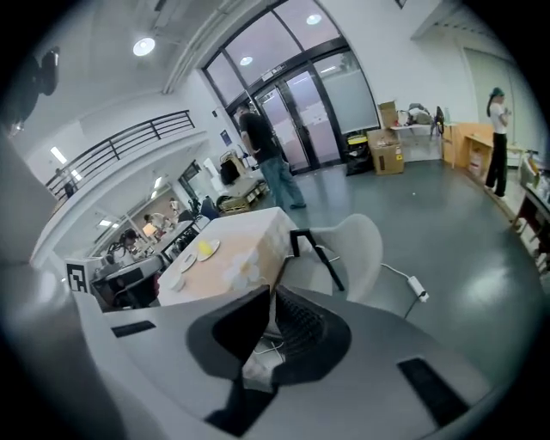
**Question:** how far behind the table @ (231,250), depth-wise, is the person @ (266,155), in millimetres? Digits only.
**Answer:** 1038

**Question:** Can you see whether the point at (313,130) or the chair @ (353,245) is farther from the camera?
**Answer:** point at (313,130)

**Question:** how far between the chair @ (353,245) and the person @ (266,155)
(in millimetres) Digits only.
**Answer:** 1603

